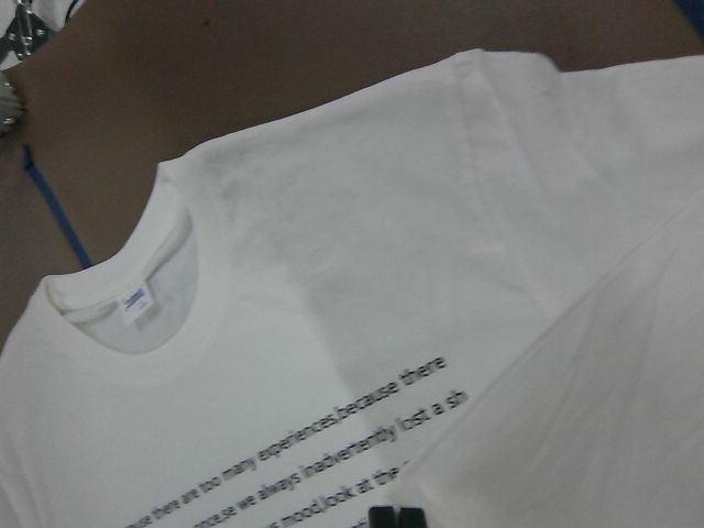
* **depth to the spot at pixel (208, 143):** 0.362m
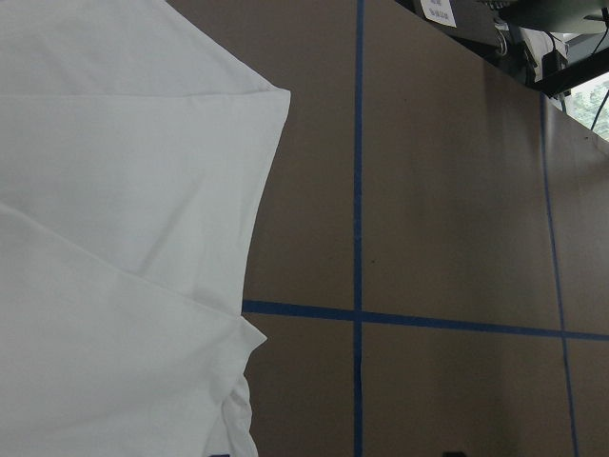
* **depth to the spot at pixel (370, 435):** 0.409m
